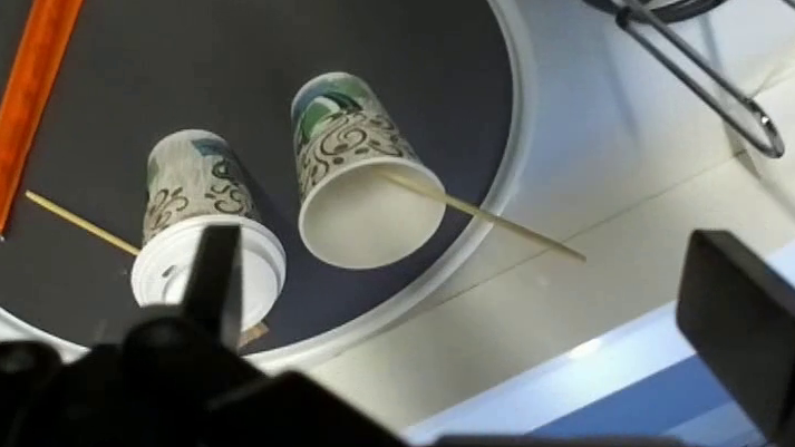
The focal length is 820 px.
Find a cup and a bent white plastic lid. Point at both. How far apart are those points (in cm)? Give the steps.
Cup: pixel (368, 221), depth: about 49.7 cm
Bent white plastic lid: pixel (164, 260), depth: about 46.5 cm
Gap across the image: about 12.0 cm
Depth gap = 49.7 - 46.5 = 3.2 cm
Straight-line distance = sqrt(gap across the image^2 + depth gap^2) = sqrt(12.0^2 + 3.2^2) = 12.4 cm
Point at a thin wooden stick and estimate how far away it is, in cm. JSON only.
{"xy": [397, 180], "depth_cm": 48.4}
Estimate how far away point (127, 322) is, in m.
0.67
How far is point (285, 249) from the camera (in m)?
0.66
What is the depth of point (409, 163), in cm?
47.1
